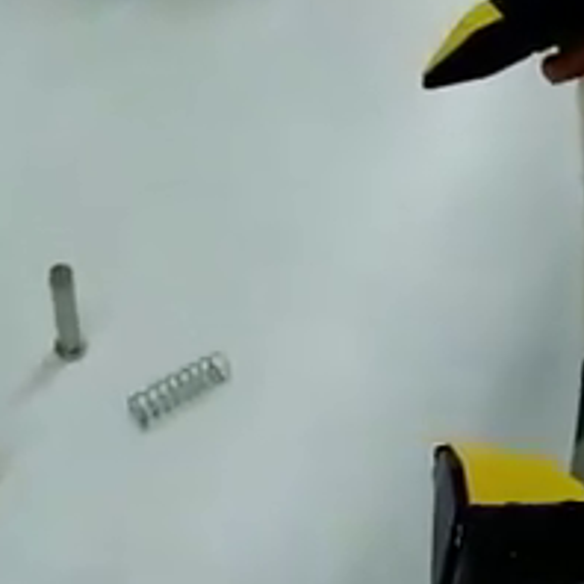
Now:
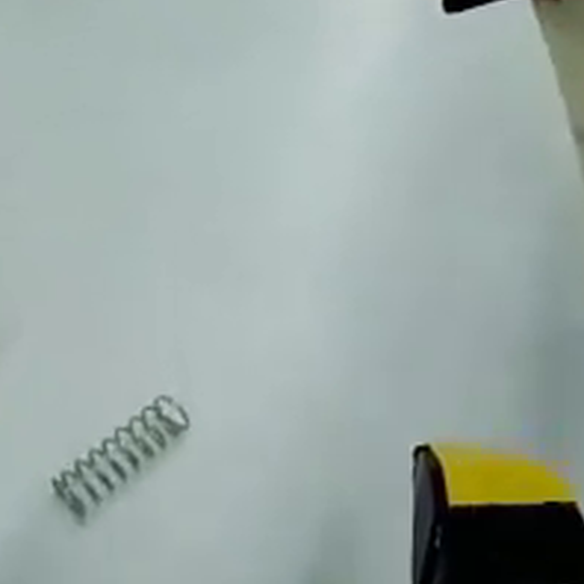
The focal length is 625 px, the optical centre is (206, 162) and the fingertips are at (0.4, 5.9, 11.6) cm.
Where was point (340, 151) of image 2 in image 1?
[385, 201]
